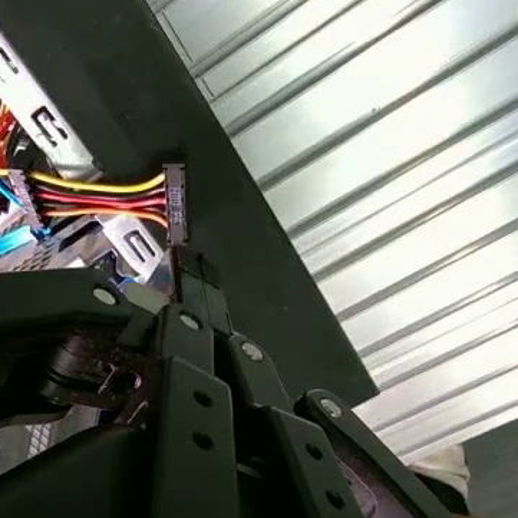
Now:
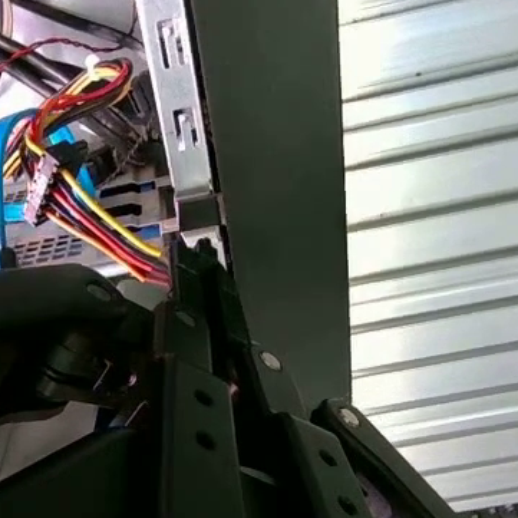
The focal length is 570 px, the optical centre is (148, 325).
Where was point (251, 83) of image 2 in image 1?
[80, 61]
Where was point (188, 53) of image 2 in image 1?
[17, 60]
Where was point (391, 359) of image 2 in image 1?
[446, 252]
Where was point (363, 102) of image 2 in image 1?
[303, 8]
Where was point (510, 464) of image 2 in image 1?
out of view
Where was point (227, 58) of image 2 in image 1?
[47, 48]
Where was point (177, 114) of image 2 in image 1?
[37, 114]
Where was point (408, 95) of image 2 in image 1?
out of view
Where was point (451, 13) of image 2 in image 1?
out of view
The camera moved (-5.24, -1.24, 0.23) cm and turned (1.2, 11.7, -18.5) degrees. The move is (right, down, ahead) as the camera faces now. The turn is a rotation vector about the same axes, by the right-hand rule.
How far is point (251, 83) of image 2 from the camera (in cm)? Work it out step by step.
Match in image 1: (80, 61)
Lens distortion: small
With the camera's turn undone = (80, 61) rotated by (-1.2, -11.7, 18.5) degrees = (50, 41)
Shift in x = 50 - 251 = -201 px
Pixels from centre = 50 - 148 = -98 px
Depth = (focal length × move right - pixels from centre × move ahead) / shift = (570 × (-5.24) - (-98) × 0.23) / (-201) = (-2986.8 - (-22.54)) / (-201) = -2964.26 / (-201) = 14.7 cm
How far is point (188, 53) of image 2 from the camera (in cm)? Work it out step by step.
Match in image 1: (17, 60)
Lens distortion: small
With the camera's turn undone = (17, 60) rotated by (-1.2, -11.7, 18.5) degrees = (-13, 12)
Shift in x = -13 - 188 = -201 px
Pixels from centre = -13 - 148 = -161 px
Depth = (focal length × move right - pixels from centre × move ahead) / shift = (570 × (-5.24) - (-161) × 0.23) / (-201) = (-2986.8 - (-37.03)) / (-201) = -2949.77 / (-201) = 14.7 cm
